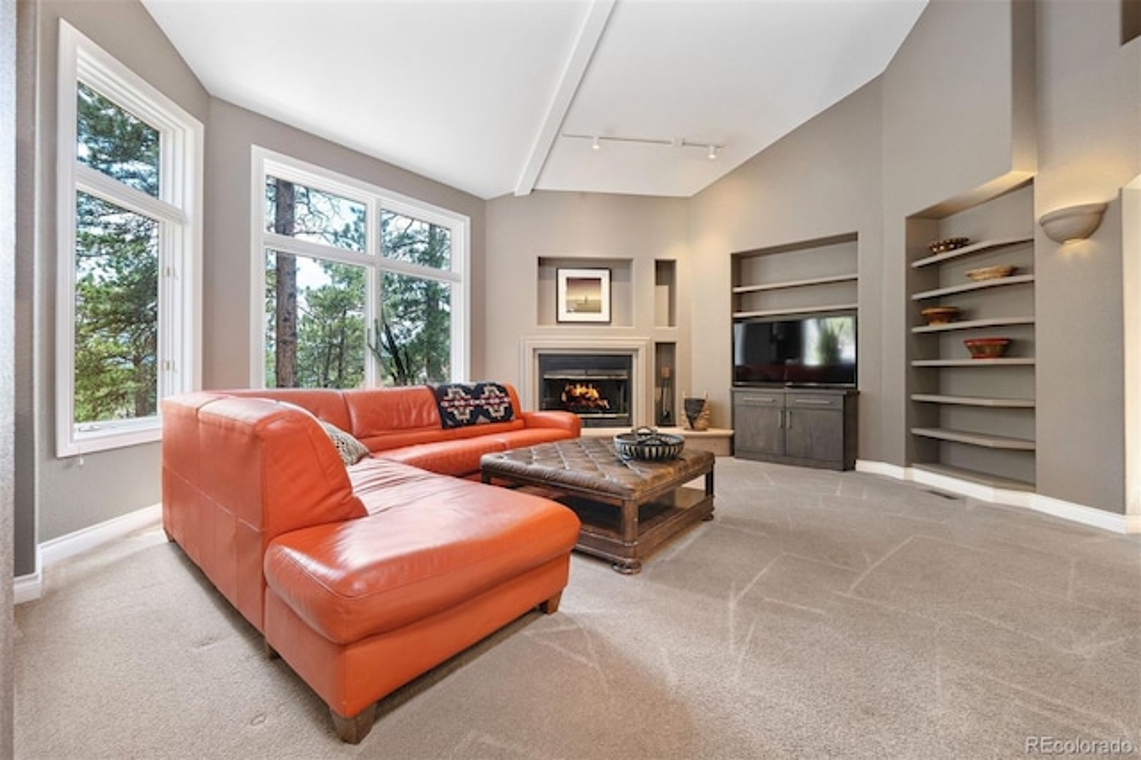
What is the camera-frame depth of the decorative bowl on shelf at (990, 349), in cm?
350.4
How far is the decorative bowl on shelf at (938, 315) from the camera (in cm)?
385.1
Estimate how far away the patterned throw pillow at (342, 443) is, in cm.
267.6
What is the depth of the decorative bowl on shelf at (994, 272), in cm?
345.7
